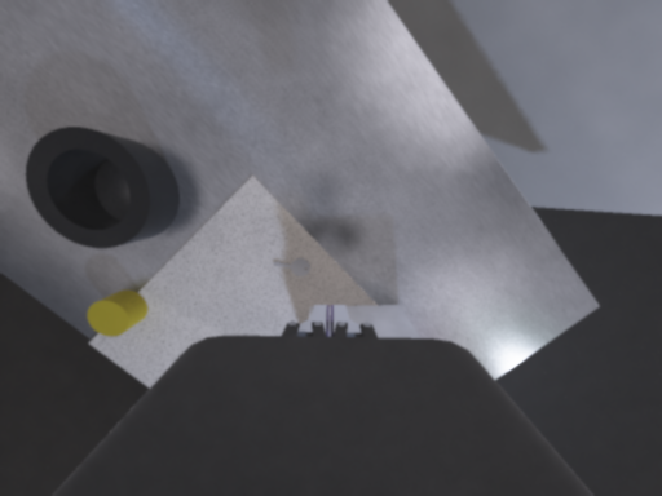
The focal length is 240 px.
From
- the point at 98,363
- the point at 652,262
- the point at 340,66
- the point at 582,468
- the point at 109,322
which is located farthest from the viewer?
the point at 582,468

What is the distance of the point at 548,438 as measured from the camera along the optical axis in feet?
3.930

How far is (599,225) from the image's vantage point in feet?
3.113

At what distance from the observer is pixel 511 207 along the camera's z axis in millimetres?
287

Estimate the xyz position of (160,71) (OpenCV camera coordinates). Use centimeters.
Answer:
(-17.8, -18.4, 24.6)

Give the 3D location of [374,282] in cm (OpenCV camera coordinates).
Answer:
(5.6, 4.4, 30.6)

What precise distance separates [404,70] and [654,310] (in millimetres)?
1639

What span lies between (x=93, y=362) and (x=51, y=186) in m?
0.540

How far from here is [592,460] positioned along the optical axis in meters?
1.240

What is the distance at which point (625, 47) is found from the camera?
0.875 feet

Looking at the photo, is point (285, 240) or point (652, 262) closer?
point (285, 240)

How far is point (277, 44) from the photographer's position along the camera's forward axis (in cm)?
24.3

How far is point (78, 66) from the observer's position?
0.243 m

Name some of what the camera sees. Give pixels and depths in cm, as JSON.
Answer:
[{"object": "cap", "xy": [117, 313], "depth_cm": 27.2}]

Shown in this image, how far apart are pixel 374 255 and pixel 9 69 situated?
434mm

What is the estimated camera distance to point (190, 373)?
8.0cm

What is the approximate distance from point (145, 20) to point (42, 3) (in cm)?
9.8
